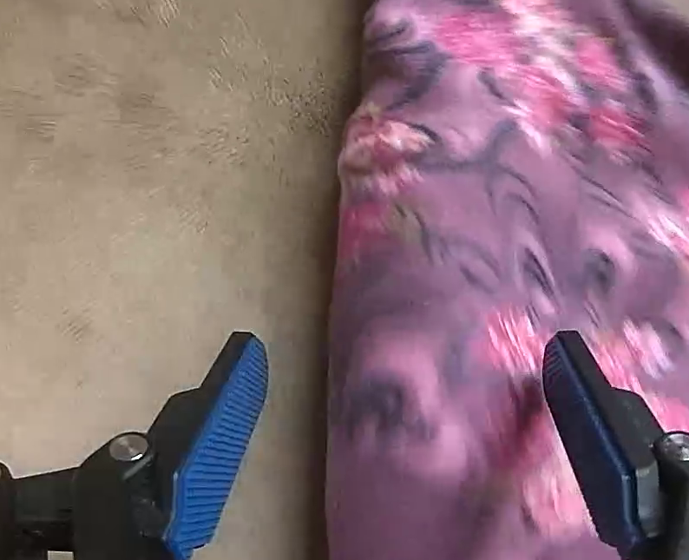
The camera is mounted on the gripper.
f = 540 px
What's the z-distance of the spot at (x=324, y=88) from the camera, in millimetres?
Around 168 mm.
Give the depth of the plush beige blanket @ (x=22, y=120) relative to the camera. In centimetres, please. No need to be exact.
Around 15 cm.
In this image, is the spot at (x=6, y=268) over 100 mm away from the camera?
Yes.
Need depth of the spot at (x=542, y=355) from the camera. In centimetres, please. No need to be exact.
Around 11 cm.
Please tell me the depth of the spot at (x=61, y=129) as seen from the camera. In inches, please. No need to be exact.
Around 6 in.
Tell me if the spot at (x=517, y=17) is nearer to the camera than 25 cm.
Yes.
